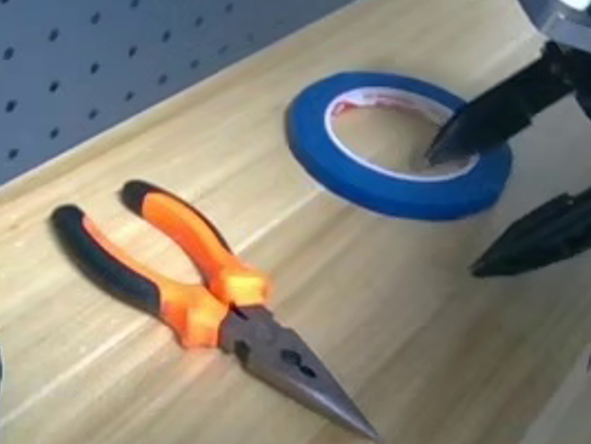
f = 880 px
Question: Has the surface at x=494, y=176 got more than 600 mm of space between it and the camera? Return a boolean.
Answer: False

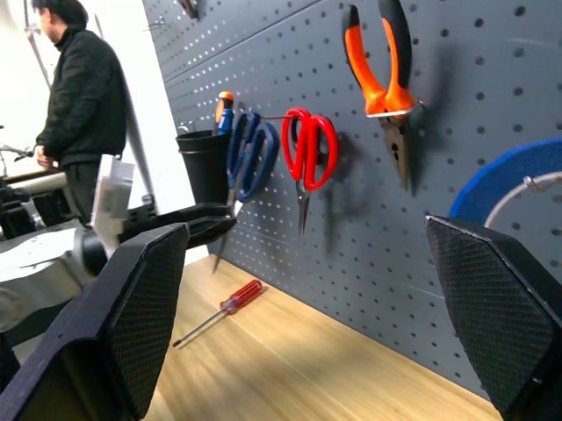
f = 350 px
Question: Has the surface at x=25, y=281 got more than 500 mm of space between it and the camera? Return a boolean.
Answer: False

